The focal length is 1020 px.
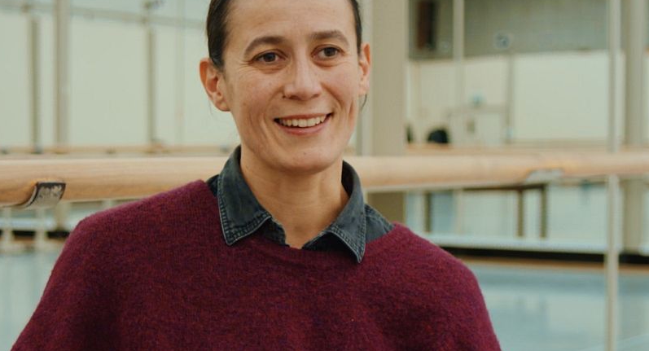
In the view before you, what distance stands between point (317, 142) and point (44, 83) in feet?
14.4

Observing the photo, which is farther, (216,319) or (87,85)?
(87,85)

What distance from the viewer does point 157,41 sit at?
6.91m

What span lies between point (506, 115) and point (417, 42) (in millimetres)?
1490

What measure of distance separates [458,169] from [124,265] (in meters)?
1.27

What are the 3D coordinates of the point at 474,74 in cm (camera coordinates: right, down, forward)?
(187, -126, 1277)

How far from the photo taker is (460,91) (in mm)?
10047

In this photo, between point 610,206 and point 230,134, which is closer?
point 230,134

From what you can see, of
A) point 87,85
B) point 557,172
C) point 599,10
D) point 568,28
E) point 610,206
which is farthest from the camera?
point 568,28

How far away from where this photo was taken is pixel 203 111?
422 cm

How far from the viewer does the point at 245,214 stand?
1238 millimetres

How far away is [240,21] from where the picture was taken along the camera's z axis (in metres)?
1.26

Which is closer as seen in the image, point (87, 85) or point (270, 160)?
point (270, 160)

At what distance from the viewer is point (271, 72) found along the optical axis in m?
1.27

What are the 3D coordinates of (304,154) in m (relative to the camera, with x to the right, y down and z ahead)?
(-0.02, -0.03, 1.27)

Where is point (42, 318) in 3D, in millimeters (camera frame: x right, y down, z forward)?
(-321, 163, 1159)

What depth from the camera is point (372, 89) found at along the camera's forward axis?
8.04ft

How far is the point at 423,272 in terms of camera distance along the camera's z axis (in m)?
1.31

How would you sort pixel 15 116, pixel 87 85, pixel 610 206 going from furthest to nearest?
pixel 87 85 → pixel 15 116 → pixel 610 206

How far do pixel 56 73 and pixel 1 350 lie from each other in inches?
119

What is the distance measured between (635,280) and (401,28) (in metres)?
5.66

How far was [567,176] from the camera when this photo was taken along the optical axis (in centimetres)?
281

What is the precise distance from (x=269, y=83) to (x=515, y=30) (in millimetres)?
13130
